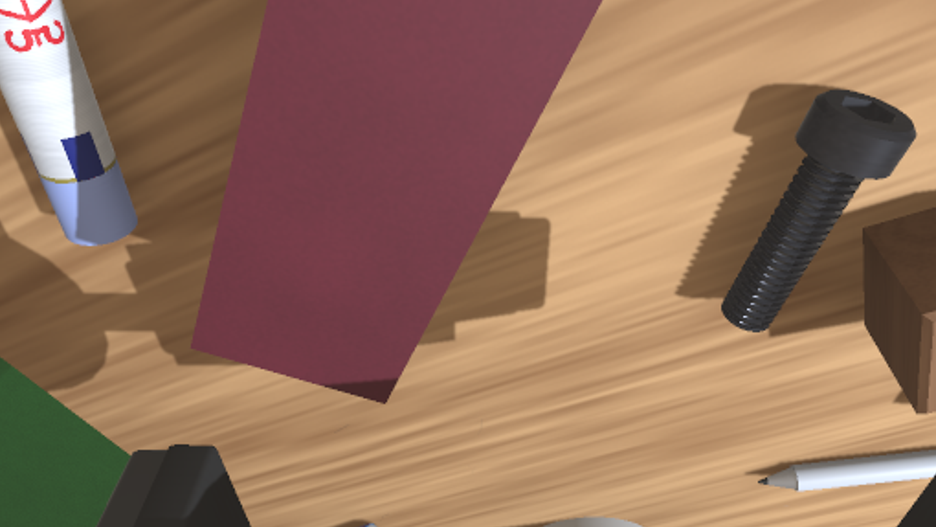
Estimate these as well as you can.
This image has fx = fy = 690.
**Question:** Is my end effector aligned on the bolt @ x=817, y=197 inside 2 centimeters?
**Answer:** No

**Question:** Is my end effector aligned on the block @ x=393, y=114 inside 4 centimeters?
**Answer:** No

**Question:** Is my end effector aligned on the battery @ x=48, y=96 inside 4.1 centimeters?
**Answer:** No

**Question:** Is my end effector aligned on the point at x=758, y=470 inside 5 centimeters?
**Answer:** No

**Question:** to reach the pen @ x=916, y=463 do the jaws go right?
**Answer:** Yes

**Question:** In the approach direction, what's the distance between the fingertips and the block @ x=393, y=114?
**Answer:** About 0.020 meters along the axis.

